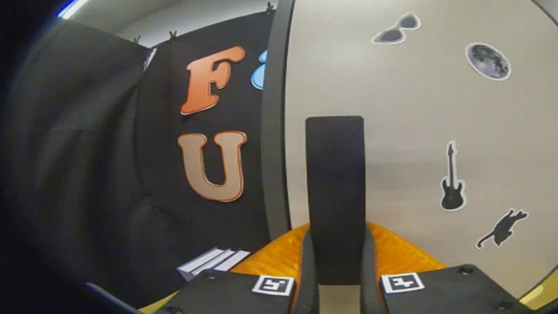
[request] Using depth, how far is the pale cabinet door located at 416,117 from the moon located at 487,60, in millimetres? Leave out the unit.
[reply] 89
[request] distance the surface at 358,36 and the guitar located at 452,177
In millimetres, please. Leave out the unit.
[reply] 136
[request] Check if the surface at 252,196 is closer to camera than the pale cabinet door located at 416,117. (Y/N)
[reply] N
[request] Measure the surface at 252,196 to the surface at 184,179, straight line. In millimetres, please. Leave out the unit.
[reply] 326
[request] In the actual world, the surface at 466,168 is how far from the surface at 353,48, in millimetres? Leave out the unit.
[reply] 128
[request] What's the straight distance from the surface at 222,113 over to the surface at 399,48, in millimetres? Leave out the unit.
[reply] 744
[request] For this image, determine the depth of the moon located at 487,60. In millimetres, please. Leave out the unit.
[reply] 106
